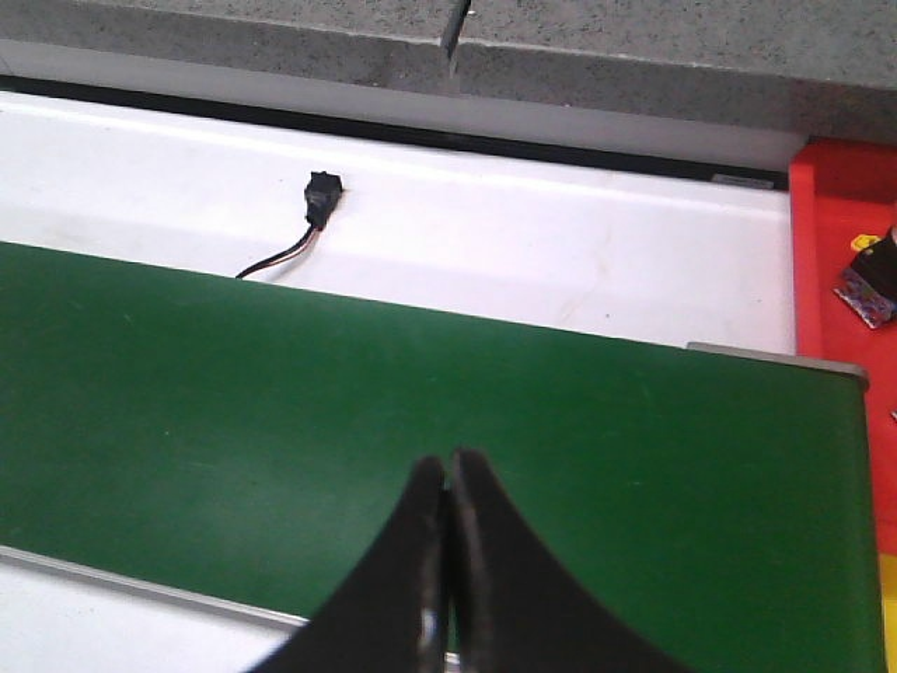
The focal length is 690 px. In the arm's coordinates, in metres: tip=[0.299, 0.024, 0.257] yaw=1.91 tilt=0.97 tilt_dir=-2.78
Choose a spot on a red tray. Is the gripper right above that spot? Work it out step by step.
Red tray: pixel (843, 181)
Going straight down, the gripper lands at: (482, 671)
Offset right in the picture ≈ 0.234 m
Offset up in the picture ≈ 0.274 m
Picture right, in the arm's axes = (cos(yaw), sin(yaw)) = (cos(1.91), sin(1.91)) = (-0.333, 0.943)
Picture up, in the arm's axes = (-sin(yaw), cos(yaw)) = (-0.943, -0.333)
Move = offset right · picture right + offset up · picture up = 0.234 · (-0.333, 0.943) + 0.274 · (-0.943, -0.333) = (-0.336, 0.129) m
New position = tip + move = (0.299, 0.024) + (-0.336, 0.129) = (-0.037, 0.153) m
Distance to move = √((-0.336)² + 0.129²) = 0.360 m
Lined up (within 0.02 m)? 0.360 ≥ 0.02, so no
